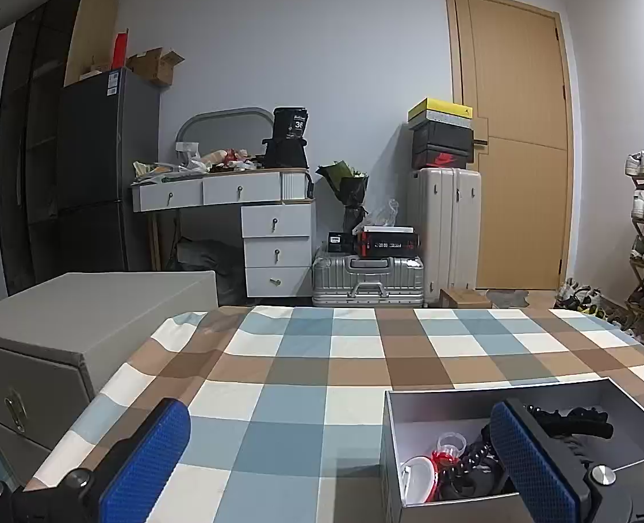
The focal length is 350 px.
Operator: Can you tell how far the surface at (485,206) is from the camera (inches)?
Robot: 82.8 in
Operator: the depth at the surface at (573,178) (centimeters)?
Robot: 199.0 cm
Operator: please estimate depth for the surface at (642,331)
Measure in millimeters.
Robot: 1142 mm
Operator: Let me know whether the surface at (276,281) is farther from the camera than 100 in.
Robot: nope
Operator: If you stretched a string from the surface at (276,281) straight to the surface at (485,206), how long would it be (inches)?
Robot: 55.2 in
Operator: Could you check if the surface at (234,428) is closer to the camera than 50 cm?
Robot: yep
